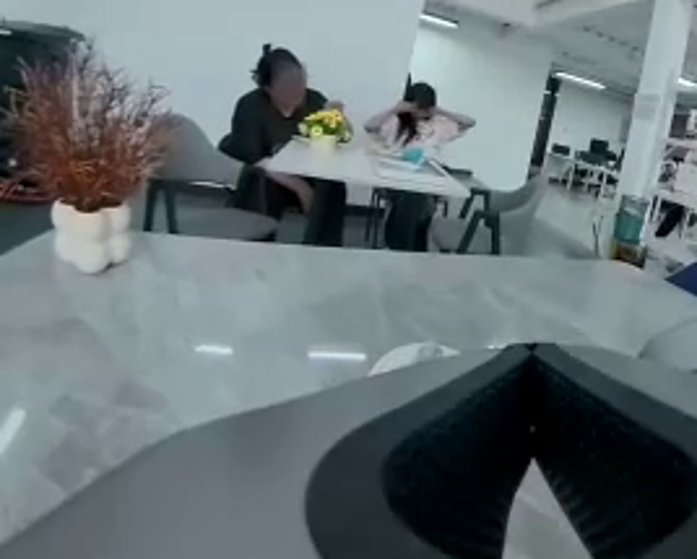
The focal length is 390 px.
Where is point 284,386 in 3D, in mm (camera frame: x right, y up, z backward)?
(-65, -105, -429)

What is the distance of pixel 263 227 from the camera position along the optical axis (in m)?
1.692

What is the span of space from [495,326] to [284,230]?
1562 millimetres

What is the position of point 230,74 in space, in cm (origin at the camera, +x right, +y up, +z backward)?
(-97.0, 143.1, -283.9)

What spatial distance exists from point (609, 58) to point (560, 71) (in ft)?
2.969

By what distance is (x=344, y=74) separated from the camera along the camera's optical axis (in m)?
2.834

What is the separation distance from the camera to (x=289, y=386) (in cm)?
43.0

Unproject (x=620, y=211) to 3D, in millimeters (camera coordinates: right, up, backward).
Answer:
(1926, 406, -2380)

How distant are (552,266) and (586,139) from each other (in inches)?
235.11

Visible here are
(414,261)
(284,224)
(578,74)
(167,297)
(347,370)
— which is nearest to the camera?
(347,370)

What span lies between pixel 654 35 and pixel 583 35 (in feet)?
7.910

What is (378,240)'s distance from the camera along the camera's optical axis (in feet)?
9.268

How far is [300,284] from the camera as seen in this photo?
2.059 ft

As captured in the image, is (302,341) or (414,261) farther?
(414,261)

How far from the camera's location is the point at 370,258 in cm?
74.1

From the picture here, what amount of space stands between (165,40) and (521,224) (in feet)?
9.405

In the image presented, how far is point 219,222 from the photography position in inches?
65.72

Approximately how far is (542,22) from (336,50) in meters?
2.778

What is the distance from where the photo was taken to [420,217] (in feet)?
6.670

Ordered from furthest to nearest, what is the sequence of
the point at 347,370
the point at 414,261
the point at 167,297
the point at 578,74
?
1. the point at 578,74
2. the point at 414,261
3. the point at 167,297
4. the point at 347,370

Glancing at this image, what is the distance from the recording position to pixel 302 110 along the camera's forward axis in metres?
1.995

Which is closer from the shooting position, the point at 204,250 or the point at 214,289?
the point at 214,289

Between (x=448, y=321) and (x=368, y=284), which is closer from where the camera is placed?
(x=448, y=321)
